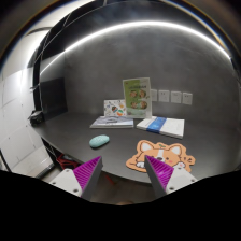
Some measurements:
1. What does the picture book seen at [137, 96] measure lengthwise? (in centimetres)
30.3 cm
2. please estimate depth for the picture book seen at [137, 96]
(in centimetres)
69.5 cm
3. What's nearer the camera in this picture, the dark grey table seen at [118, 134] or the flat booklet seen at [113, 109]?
the dark grey table
